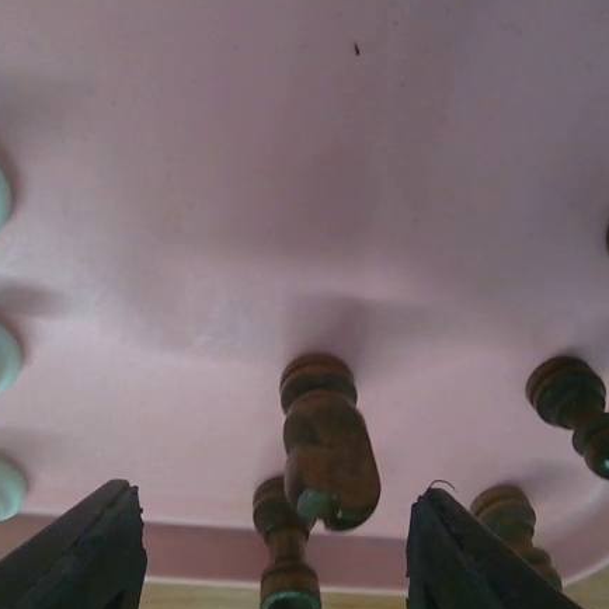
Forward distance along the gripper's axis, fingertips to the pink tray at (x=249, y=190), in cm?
Something like 3.2 centimetres.
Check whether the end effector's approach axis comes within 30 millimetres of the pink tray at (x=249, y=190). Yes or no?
no
